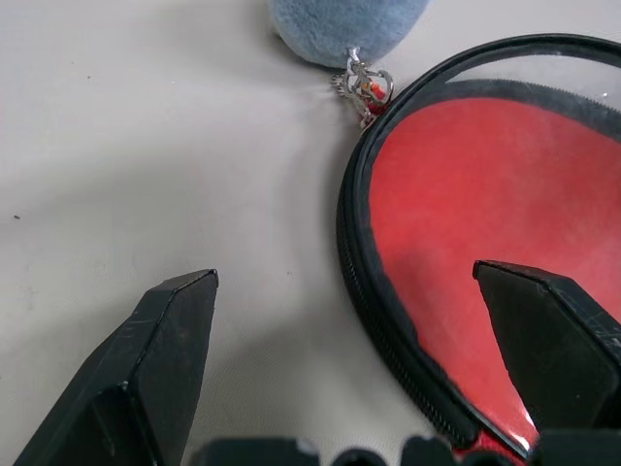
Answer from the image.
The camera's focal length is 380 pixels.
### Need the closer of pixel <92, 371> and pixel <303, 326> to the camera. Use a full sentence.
The nearer to the camera, of pixel <92, 371> and pixel <303, 326>, is pixel <92, 371>.

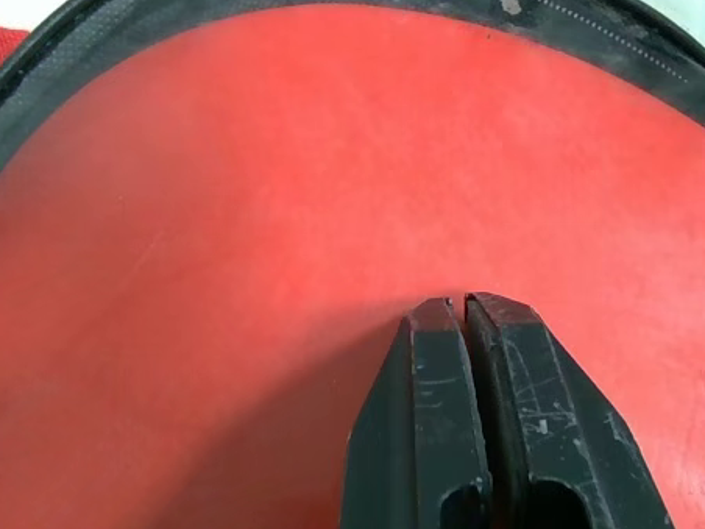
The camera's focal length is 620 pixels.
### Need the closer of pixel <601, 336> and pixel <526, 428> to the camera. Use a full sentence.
The nearer to the camera, of pixel <601, 336> and pixel <526, 428>, is pixel <526, 428>.

